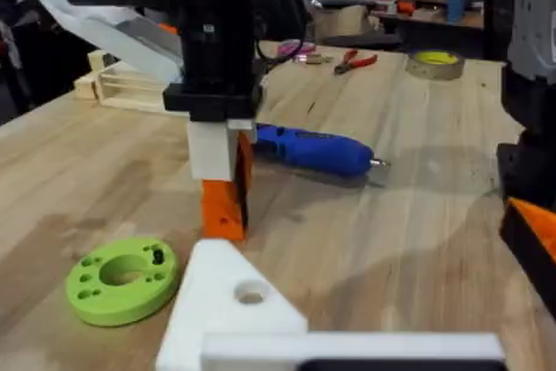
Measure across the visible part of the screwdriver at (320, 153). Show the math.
True size ~ 4.4 cm
Opposite edges: (317, 170), (325, 134)
Size in pixels = sqrt((325 - 317)**2 + (170 - 134)**2) = 37 px
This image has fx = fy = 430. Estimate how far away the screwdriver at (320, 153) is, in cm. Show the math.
Distance = focal length * true size / size in pixels = 430 * 4.4 / 37 = 51.1 cm
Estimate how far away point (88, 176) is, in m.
0.523
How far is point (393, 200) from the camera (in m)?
0.482
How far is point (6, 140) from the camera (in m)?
0.600
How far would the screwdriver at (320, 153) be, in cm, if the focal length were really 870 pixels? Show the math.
Distance = focal length * true size / size in pixels = 870 * 4.4 / 37 = 103.5 cm
